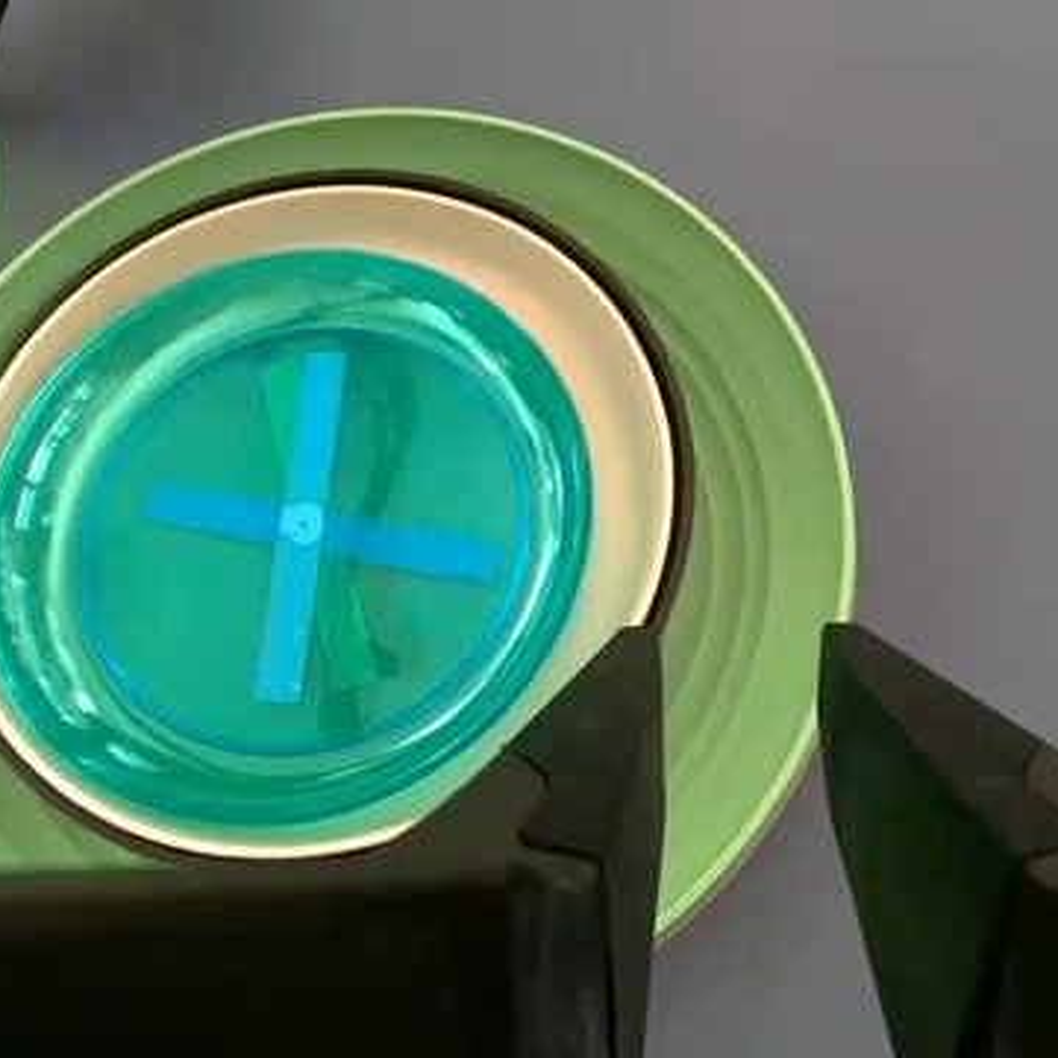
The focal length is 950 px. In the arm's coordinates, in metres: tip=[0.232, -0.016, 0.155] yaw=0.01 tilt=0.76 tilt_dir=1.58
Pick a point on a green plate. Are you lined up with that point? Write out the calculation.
Green plate: at (768, 586)
Where the gripper would land, going straight down: (688, 816)
Error right in the picture ≈ 0.023 m
Error up in the picture ≈ 0.062 m
Picture right, in the arm's axes = (cos(yaw), sin(yaw)) = (cos(0.01), sin(0.01)) = (1.000, 0.010)
Picture up, in the arm's axes = (-sin(yaw), cos(yaw)) = (-0.010, 1.000)
Move = error right × picture right + error up × picture up = 0.023 × (1.000, 0.010) + 0.062 × (-0.010, 1.000) = (0.022, 0.062) m
Target = tip + move = (0.232, -0.016) + (0.022, 0.062) = (0.254, 0.046) m
Length of the move = √(0.022² + 0.062²) = 0.066 m
Lined up (within 0.02 m)? 0.066 ≥ 0.02, so no
